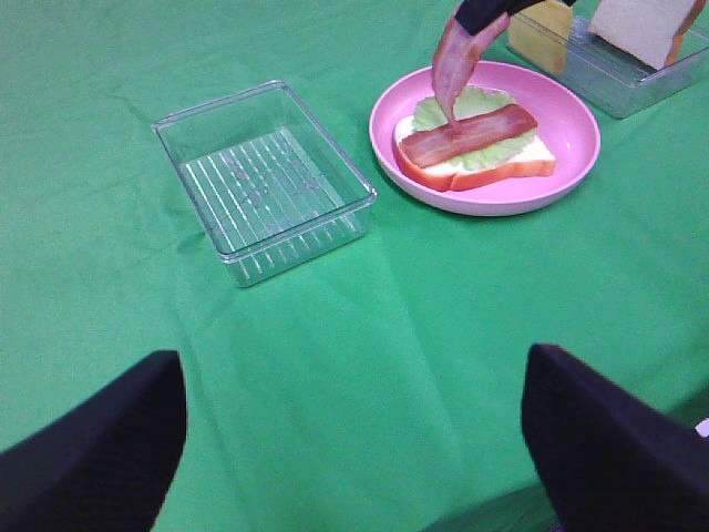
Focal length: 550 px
Q1. Left or right: which way must the jaws travel to line up with the ham at (427, 149)?
A1. Right.

Q2. How far ahead, along the approach direction, is the ham at (427, 149) from the gripper fingers, in millimeters?
A2. 391mm.

